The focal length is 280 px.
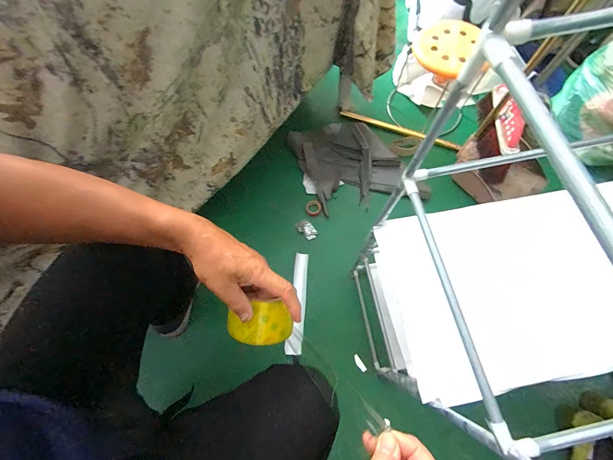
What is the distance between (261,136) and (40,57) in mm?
455

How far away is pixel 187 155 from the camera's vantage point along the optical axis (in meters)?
0.674

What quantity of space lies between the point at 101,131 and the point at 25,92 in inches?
4.35

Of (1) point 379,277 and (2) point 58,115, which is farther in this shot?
(1) point 379,277

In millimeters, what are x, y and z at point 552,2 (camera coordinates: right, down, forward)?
(973, -900, 1112)

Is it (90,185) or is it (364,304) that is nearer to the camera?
(90,185)

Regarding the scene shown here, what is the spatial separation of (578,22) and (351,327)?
745 millimetres

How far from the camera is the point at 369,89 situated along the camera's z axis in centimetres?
78.7

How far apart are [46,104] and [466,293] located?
28.31 inches

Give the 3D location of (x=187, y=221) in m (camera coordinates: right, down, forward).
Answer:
(-0.139, -0.010, 0.327)

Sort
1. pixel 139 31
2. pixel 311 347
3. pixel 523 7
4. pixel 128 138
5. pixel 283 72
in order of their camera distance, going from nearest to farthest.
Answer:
pixel 139 31
pixel 128 138
pixel 283 72
pixel 311 347
pixel 523 7

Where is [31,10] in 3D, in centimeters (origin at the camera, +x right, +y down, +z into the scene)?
(-33.7, -26.9, 34.4)

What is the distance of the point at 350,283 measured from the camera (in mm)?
847

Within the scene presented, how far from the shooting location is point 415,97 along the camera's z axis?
1068 mm

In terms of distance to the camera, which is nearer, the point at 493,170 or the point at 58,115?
the point at 58,115

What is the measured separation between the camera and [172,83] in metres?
0.517

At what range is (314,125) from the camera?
111.9 centimetres

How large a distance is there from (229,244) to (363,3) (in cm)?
64.5

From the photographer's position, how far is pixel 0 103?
15.05 inches

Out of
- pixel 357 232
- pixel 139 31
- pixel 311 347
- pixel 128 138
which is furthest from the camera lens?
pixel 357 232

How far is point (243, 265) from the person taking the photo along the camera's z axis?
334 mm

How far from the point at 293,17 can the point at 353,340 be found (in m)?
0.794

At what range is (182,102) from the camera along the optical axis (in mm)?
563
